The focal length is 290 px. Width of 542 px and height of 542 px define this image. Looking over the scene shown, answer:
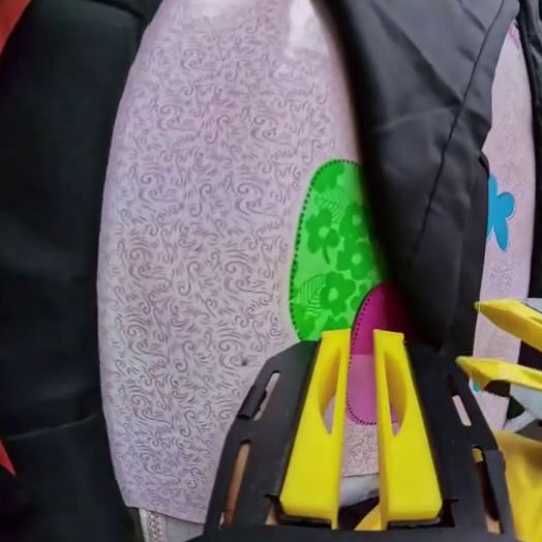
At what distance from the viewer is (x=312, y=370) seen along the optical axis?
0.095 m

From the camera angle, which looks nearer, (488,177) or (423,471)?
(423,471)

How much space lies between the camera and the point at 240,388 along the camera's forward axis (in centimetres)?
20.0

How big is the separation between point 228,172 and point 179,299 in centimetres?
8.8

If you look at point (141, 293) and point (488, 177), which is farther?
point (488, 177)

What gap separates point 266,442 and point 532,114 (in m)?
0.537

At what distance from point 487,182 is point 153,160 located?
0.329 meters

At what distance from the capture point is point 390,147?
0.209 m

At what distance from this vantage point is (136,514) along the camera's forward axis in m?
0.195

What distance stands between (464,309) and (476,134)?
7.61 inches

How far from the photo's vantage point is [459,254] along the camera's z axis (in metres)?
0.237

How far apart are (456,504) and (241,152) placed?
21.4 centimetres

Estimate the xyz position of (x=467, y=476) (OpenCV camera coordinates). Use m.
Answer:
(0.045, 0.049, 0.047)

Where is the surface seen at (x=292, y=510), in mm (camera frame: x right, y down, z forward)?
(1, 54, 52)

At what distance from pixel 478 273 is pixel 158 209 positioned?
1.020ft

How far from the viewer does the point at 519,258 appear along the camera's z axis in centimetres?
31.1

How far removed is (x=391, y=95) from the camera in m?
0.204

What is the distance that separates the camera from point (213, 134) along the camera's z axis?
194 millimetres

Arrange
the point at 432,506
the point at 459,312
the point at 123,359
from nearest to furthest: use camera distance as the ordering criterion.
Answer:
the point at 432,506 < the point at 123,359 < the point at 459,312

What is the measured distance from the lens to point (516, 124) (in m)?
0.287

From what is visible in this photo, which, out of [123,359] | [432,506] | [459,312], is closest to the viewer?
[432,506]

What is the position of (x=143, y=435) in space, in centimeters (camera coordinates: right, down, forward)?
(-10.4, 11.5, 19.2)

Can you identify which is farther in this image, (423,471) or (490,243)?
(490,243)
